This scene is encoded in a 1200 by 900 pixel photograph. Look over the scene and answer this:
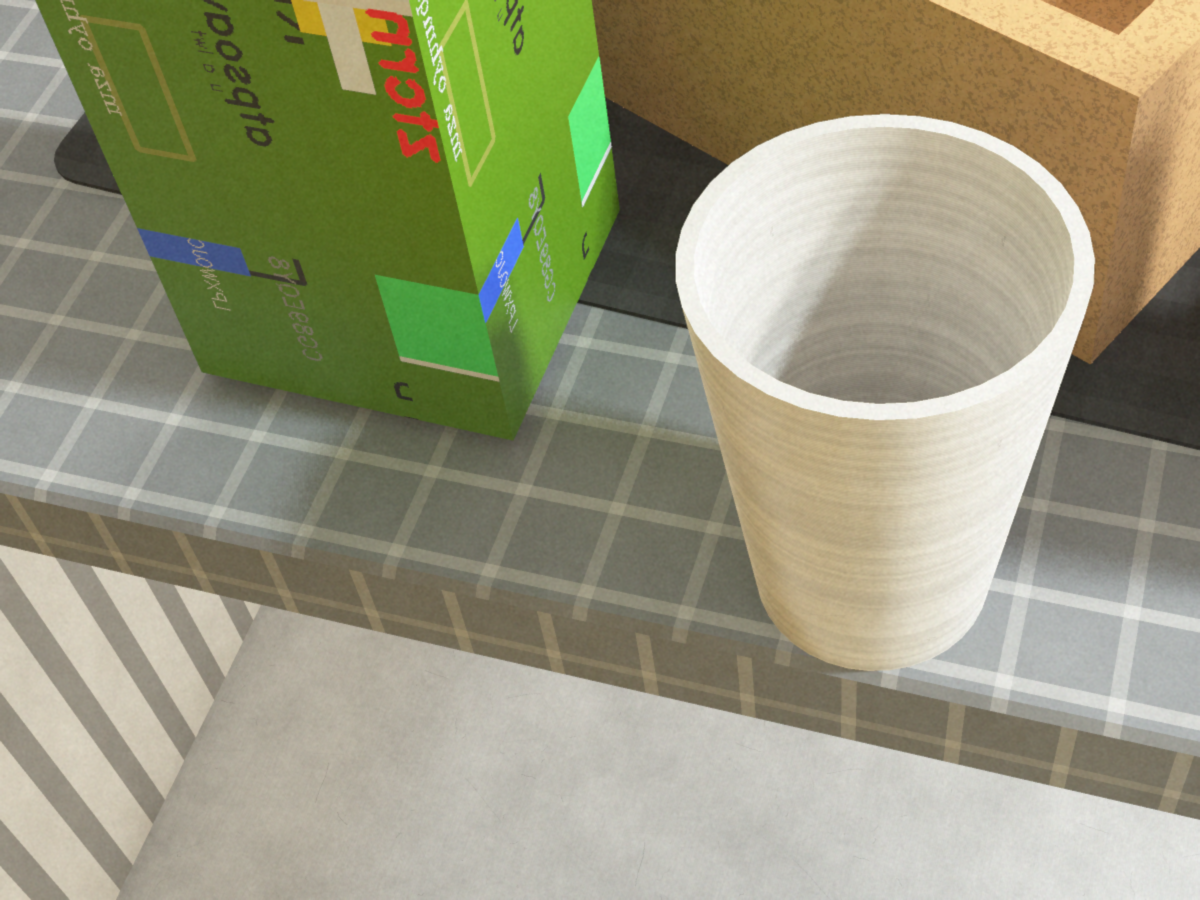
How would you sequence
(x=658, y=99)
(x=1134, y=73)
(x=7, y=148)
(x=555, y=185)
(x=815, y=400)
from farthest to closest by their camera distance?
(x=7, y=148), (x=658, y=99), (x=555, y=185), (x=1134, y=73), (x=815, y=400)

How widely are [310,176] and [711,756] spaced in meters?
0.937

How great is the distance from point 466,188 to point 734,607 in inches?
3.85

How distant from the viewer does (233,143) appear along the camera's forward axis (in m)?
0.329

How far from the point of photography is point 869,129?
0.297 meters

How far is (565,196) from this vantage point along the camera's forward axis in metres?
0.377

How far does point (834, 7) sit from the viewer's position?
358 mm

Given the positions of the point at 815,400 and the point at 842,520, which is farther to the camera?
the point at 842,520

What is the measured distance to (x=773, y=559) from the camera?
1.038 feet

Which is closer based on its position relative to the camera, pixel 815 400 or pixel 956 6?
pixel 815 400

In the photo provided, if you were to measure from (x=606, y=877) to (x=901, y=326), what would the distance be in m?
0.901

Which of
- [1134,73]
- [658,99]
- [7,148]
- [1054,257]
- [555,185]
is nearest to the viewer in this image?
[1054,257]

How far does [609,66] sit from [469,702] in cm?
88.3

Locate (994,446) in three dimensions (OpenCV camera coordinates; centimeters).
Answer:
(6.1, -0.1, 27.4)

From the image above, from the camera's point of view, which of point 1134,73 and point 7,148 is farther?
point 7,148

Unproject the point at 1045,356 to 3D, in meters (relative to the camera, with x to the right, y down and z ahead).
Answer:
(0.067, -0.014, 0.263)

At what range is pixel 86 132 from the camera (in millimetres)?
454

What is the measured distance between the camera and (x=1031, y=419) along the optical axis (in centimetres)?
27.6

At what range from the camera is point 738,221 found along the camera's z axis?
0.298 meters

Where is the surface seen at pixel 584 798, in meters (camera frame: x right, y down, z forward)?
(-0.011, 0.239, 1.210)

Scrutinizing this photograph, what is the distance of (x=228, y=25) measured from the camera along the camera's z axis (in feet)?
0.996

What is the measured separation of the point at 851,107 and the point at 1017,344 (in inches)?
3.51

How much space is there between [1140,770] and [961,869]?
856mm
